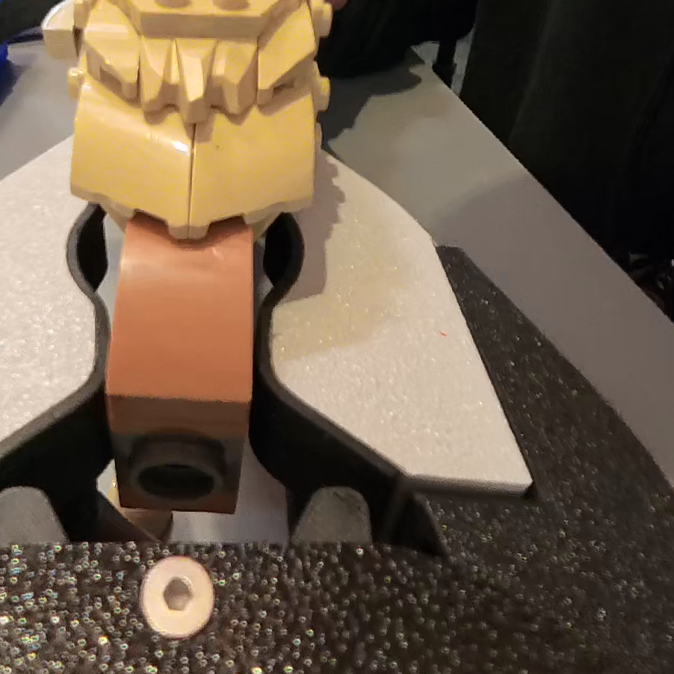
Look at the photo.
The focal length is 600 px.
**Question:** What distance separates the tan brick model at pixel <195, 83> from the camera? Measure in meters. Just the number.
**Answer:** 0.071

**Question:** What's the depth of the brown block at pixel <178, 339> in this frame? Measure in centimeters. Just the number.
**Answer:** 7.5

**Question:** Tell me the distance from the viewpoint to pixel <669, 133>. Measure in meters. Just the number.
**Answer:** 0.269

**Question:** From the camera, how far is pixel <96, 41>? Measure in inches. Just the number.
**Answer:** 2.8

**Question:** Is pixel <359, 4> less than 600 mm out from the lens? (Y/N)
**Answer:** Y

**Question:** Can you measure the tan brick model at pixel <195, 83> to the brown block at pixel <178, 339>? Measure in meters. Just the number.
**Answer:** 0.033

